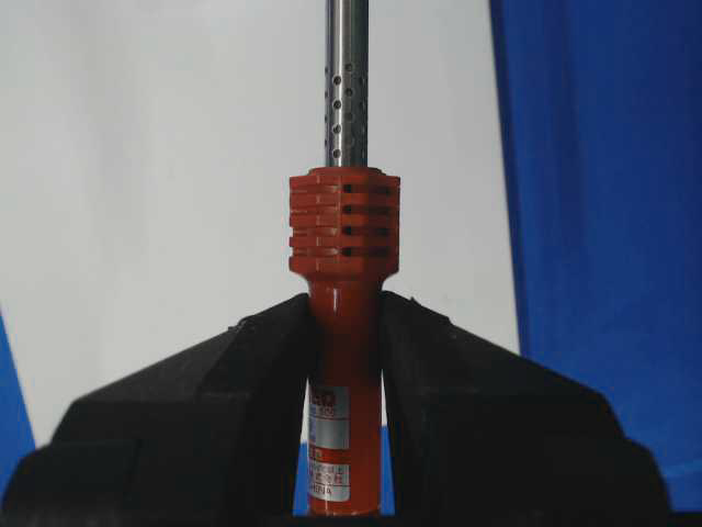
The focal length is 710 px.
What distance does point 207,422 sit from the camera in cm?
7.8

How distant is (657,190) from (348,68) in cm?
23.4

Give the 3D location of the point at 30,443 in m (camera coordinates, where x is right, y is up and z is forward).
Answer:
(-0.139, -0.074, 0.313)

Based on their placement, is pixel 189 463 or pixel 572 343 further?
pixel 572 343

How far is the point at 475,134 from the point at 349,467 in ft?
0.660

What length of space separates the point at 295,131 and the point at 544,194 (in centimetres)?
11.8

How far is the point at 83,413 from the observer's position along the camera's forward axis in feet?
0.260

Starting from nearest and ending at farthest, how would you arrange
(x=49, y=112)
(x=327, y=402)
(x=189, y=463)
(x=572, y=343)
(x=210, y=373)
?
(x=189, y=463), (x=210, y=373), (x=327, y=402), (x=49, y=112), (x=572, y=343)

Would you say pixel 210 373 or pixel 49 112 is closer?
pixel 210 373

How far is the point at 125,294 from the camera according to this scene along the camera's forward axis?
30.5 cm

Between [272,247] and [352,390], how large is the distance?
0.549 ft

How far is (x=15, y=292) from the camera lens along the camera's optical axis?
0.297 m

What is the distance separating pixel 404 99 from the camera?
1.007 feet

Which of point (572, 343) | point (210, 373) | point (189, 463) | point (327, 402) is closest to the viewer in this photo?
point (189, 463)

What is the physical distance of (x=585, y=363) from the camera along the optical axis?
35.1 centimetres

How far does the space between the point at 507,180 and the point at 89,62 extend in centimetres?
18.4

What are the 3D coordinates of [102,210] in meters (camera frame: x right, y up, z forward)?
(-0.101, 0.026, 0.296)

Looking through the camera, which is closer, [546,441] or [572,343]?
[546,441]

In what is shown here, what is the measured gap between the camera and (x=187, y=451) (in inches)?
2.92

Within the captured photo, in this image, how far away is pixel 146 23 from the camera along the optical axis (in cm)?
28.3

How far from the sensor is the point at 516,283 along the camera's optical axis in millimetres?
336

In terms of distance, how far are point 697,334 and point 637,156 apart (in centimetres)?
9.7

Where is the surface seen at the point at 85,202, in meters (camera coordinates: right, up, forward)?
(-0.108, 0.029, 0.294)
